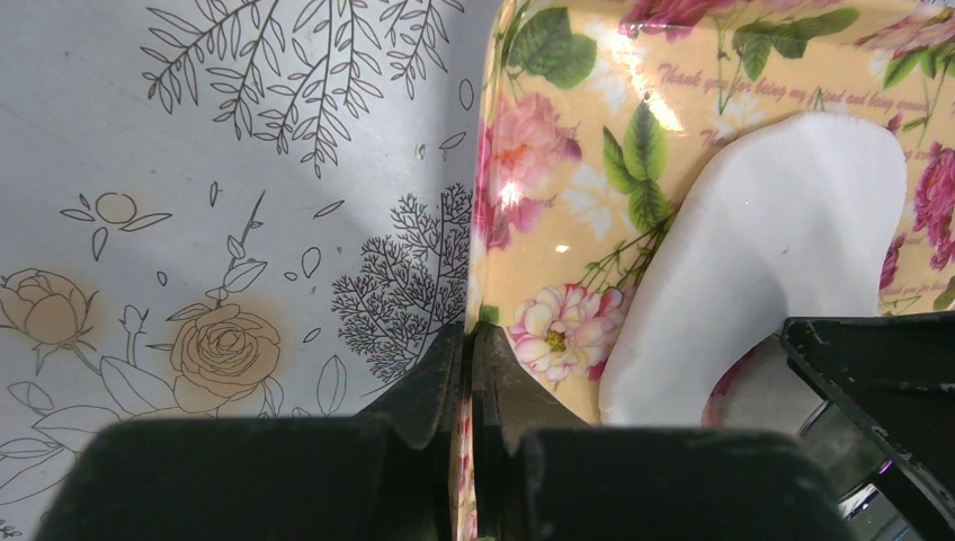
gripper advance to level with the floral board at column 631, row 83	4.7 cm.
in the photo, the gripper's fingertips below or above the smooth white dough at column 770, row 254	Below.
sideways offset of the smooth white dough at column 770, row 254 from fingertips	10.1 cm right.
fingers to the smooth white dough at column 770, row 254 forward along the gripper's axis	2.9 cm.
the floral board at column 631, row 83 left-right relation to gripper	Right.
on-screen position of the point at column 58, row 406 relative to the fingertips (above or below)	Below.
